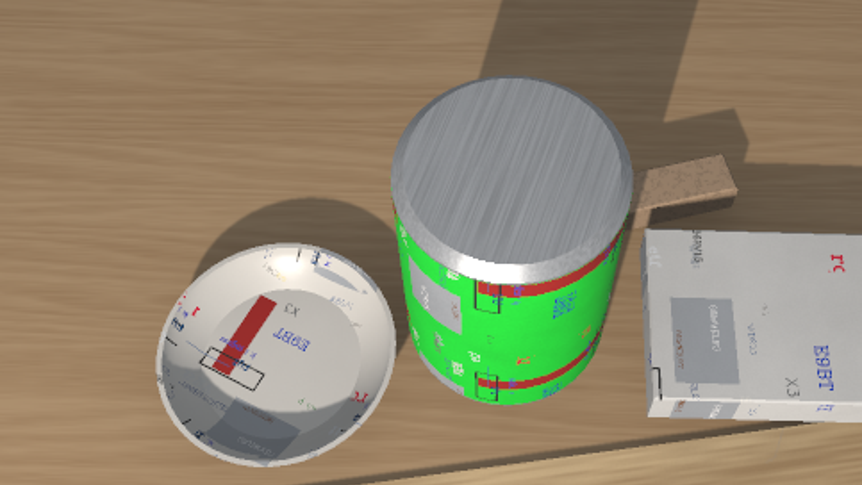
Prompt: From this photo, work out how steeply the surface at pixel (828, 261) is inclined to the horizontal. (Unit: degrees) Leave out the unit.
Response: 0

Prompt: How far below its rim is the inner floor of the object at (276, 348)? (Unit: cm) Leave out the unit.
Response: 1.2

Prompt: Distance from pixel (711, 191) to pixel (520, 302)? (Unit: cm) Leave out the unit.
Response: 13.8

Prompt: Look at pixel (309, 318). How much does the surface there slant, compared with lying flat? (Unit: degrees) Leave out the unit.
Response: 0

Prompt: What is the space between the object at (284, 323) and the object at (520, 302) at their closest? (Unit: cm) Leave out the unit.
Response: 0.6

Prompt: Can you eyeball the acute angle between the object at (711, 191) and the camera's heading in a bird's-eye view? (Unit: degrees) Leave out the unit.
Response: 82

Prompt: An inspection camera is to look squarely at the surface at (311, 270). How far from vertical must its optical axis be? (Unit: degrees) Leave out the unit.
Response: 42

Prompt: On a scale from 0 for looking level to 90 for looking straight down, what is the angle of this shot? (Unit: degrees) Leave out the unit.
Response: 62

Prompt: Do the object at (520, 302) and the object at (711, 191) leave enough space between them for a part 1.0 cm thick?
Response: yes

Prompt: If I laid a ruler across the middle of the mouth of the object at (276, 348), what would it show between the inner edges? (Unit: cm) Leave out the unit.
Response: 8.2

